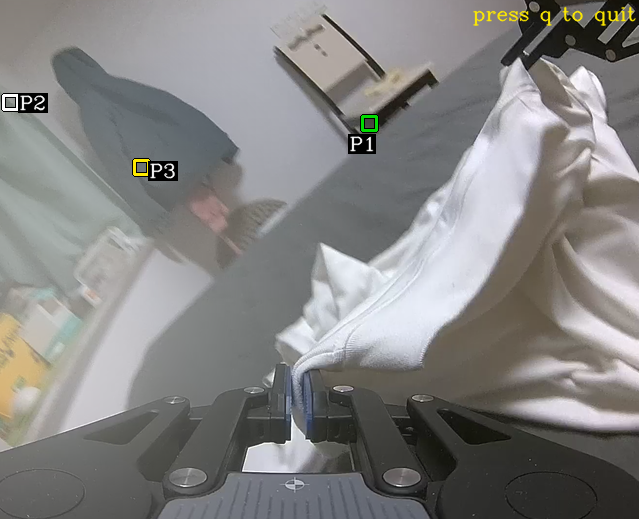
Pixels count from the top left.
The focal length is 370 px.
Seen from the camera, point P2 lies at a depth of three feet.
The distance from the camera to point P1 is six feet.
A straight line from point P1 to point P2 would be five feet long.
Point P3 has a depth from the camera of five feet.
